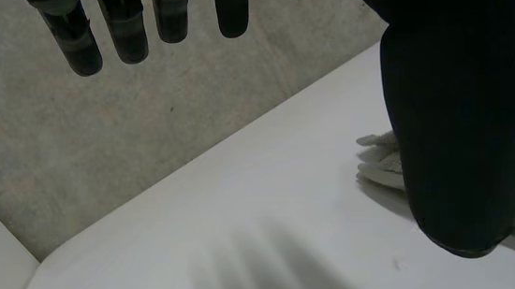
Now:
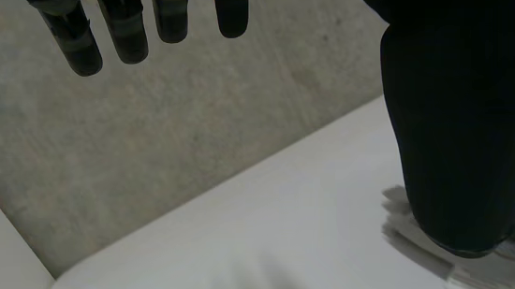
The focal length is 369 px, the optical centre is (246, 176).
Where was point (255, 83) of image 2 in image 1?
[229, 48]
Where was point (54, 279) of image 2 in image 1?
[39, 262]
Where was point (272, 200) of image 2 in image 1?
[252, 164]
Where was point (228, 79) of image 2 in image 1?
[200, 45]
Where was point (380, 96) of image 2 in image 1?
[357, 55]
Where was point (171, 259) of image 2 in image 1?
[154, 230]
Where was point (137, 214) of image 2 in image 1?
[118, 191]
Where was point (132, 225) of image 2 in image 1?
[114, 203]
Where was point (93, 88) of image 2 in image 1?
[60, 62]
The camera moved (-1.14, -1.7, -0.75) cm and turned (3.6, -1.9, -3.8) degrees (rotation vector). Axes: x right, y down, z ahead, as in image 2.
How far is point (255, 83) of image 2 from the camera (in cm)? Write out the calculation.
Same point in image 1: (229, 48)
Lens distortion: small
With the camera's turn undone = (229, 48) rotated by (-3.6, 1.9, 3.8) degrees = (249, 73)
Parallax in y = 73 - 83 = -10 px
Pixels from centre = 73 - 176 = -103 px
Depth = (focal length × move down - pixels from centre × move ahead) / parallax = (369 × (-1.7) - (-103) × (-0.75)) / (-10) = (-627.3 - 77.25) / (-10) = -704.55 / (-10) = 70.5 cm
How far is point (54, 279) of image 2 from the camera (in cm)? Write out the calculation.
Same point in image 1: (39, 262)
Lens distortion: small
With the camera's turn undone = (39, 262) rotated by (-3.6, 1.9, 3.8) degrees = (46, 271)
Parallax in x = 46 - 54 = -8 px, too small to triangulate
Depth by eye ≈ 67.3 cm
